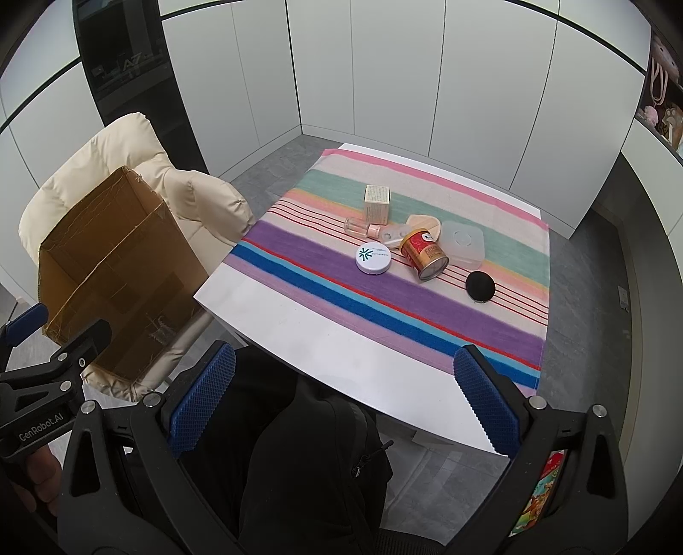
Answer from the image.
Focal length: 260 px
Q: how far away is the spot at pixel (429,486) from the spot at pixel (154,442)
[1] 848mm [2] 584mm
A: [1] 848mm
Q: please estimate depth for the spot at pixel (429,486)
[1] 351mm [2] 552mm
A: [2] 552mm
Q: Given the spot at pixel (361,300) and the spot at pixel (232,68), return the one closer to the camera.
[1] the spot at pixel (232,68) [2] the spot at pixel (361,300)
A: [2] the spot at pixel (361,300)
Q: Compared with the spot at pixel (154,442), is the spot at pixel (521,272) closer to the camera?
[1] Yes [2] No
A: [2] No
